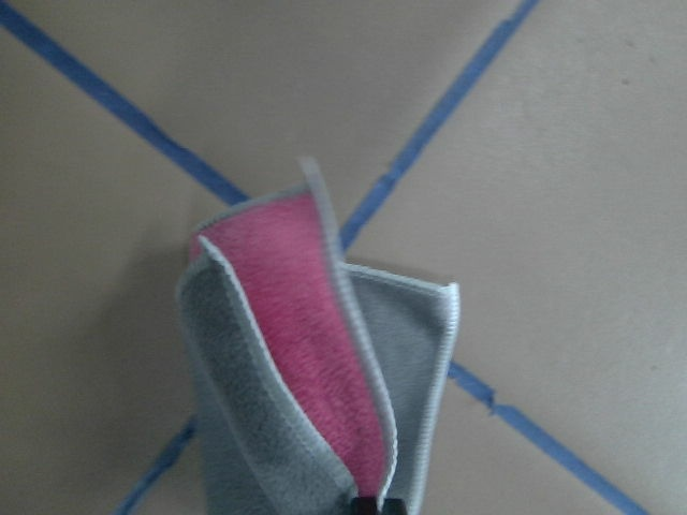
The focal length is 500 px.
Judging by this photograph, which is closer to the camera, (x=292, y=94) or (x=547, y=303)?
(x=292, y=94)

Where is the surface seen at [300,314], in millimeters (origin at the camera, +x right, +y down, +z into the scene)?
(-19, 23, 215)

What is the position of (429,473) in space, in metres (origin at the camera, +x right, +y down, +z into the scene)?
(0.049, 0.122, 0.287)

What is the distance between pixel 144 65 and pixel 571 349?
0.279 meters

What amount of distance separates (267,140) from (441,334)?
0.451 feet

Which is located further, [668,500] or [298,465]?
[668,500]

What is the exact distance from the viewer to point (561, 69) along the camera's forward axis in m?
0.278

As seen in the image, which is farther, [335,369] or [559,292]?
[559,292]

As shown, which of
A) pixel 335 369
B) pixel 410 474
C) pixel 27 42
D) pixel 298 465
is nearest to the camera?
pixel 298 465

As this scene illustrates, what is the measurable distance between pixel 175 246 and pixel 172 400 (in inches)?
3.12

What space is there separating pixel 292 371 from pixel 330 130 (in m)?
0.127

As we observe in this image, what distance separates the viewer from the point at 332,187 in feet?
0.859

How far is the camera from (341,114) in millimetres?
259

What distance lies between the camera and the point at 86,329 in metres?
0.246

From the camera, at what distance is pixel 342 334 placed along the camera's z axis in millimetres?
215

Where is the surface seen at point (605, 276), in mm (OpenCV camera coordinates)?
(155, 9, 295)

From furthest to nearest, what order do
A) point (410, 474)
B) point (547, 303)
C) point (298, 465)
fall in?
point (547, 303) → point (410, 474) → point (298, 465)

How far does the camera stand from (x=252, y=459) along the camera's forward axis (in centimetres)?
18.6

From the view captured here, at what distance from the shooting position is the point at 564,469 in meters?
0.302

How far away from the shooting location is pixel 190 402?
0.844 ft

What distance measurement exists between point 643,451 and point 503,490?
95mm

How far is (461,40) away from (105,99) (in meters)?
0.183

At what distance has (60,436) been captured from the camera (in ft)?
0.813
